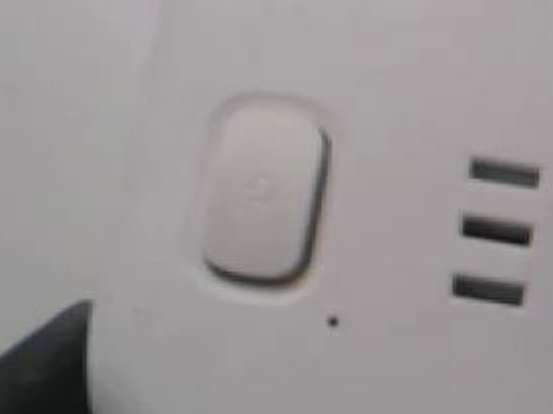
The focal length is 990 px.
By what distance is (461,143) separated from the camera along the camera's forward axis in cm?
9.6

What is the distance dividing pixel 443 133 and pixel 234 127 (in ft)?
0.07

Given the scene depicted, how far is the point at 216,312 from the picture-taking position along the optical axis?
9.7 cm

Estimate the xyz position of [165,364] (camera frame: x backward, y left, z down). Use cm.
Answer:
(-9.7, 1.0, 1.5)

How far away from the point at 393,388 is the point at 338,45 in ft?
0.11

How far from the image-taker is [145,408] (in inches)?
3.78

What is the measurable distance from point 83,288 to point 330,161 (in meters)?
0.05

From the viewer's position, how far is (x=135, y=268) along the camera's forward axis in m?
0.10

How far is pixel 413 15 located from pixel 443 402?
3.8 cm

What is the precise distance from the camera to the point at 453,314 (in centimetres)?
9.3

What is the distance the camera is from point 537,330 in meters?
0.09

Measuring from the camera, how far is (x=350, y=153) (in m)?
0.10

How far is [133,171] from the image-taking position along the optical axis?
0.10m

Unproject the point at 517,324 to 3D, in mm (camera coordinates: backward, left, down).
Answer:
(-93, -23, 11)

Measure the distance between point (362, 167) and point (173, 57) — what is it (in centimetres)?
2.3

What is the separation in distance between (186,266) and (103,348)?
11mm

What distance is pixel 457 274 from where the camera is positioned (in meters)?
0.09

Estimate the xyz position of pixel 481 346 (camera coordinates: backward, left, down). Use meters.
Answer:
(-0.093, -0.019, 0.013)
